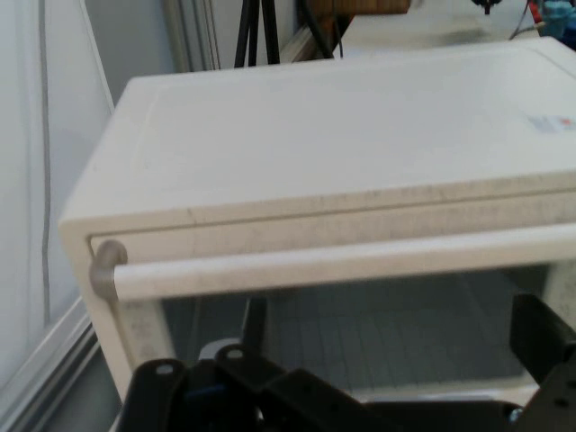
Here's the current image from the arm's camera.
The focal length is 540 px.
The depth at the spot at (69,326) is 30.5 inches.
The distance between the camera and the oven at (342,136) comes out to 18.4 inches.
Seen from the camera, the handle at (342,261) lies at a depth of 14.2 inches.
Straight-line distance, the handle at (342,261) to the oven at (342,136): 5.7 inches.
In the depth comparison of the spot at (503,90) and the spot at (77,14), the closer one is the spot at (503,90).
From where the picture was taken, the spot at (283,91) is about 22.4 inches away.
Subtracting the depth of the spot at (298,246) from that of the spot at (213,64) gives 37.9 inches.
